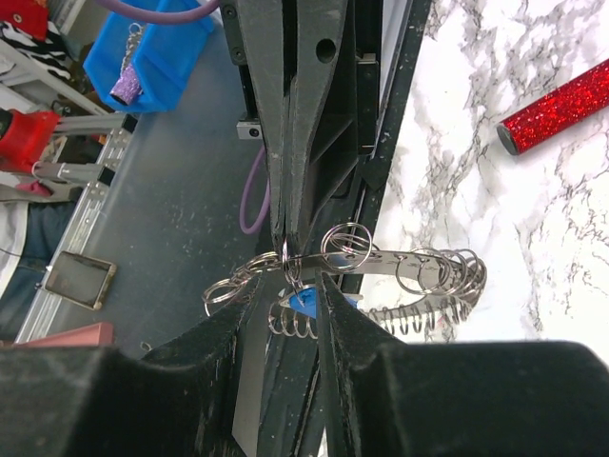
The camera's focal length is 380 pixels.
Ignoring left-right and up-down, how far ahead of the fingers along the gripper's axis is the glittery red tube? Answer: 23.5 cm
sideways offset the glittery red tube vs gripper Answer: Right 26.3 cm
